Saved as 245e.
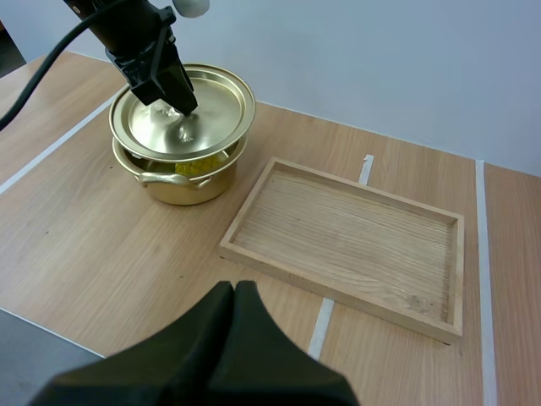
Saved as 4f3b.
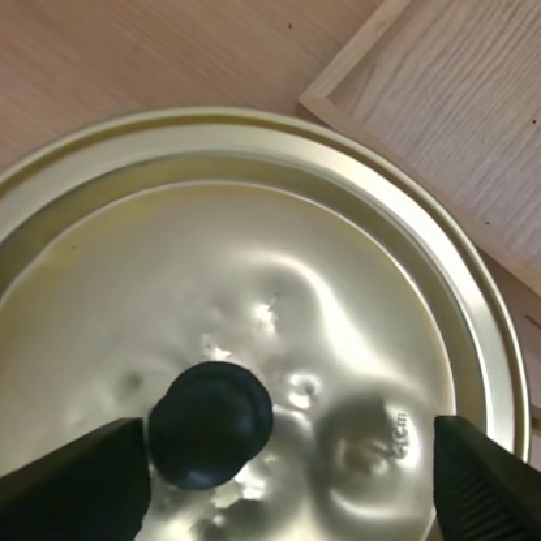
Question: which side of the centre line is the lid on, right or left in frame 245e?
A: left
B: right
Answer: A

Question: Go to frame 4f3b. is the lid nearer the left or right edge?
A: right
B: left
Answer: B

